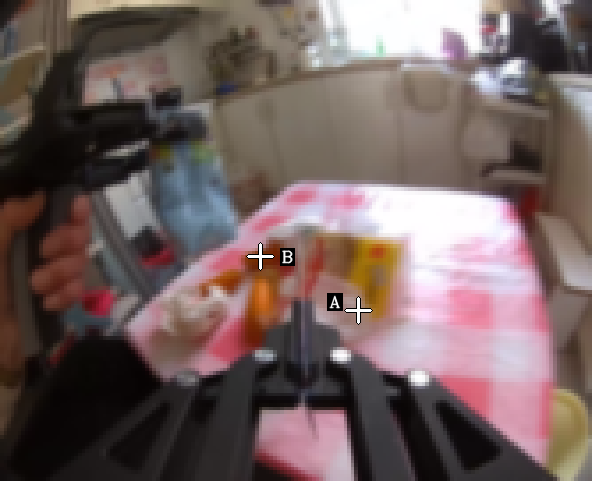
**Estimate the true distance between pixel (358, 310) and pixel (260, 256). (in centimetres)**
16.4 centimeters

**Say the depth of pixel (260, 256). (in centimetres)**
33.6 centimeters

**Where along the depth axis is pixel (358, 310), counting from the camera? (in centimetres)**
21.9 centimeters

